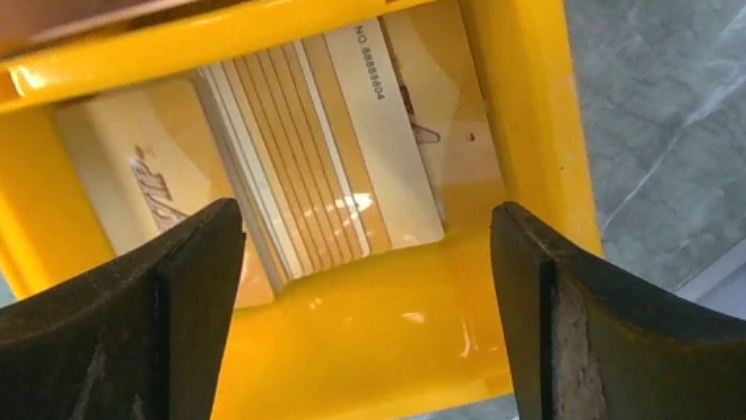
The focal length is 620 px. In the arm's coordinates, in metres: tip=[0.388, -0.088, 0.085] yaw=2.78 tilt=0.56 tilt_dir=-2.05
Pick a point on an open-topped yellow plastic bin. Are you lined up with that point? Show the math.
Open-topped yellow plastic bin: at (372, 340)
Spot straight below the gripper: (366, 127)
Error right in the picture: about -0.001 m
Error up in the picture: about -0.058 m
Picture right, in the arm's axes = (cos(yaw), sin(yaw)) = (cos(2.78), sin(2.78)) = (-0.935, 0.354)
Picture up, in the arm's axes = (-sin(yaw), cos(yaw)) = (-0.354, -0.935)
Move = error right * picture right + error up * picture up = -0.001 * (-0.935, 0.354) + (-0.058) * (-0.354, -0.935) = (0.021, 0.054) m
Goal = tip + move = (0.388, -0.088) + (0.021, 0.054) = (0.409, -0.034) m
Distance to move = sqrt(0.021^2 + 0.054^2) = 0.058 m
Lined up (within 0.02 m)? 0.058 >= 0.02, so no
